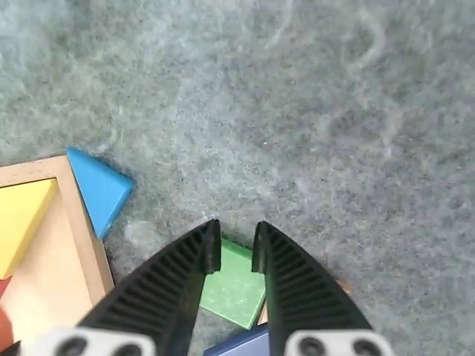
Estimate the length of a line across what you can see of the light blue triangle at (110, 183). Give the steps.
Actual span ≈ 2.6 cm
Opposite edges: (80, 194), (129, 177)
Span in pixels = √((129 − 80)² + (194 − 177)²) = 52 px
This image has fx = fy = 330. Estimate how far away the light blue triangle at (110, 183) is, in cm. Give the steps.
Distance = focal length × actual span / span in pixels = 330 × 2.6 / 52 = 16.5 cm
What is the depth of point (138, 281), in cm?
9.4
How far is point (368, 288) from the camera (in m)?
0.162
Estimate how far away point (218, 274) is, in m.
0.165
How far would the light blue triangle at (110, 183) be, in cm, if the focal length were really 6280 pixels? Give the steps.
Distance = focal length × actual span / span in pixels = 6280 × 2.6 / 52 = 314.0 cm
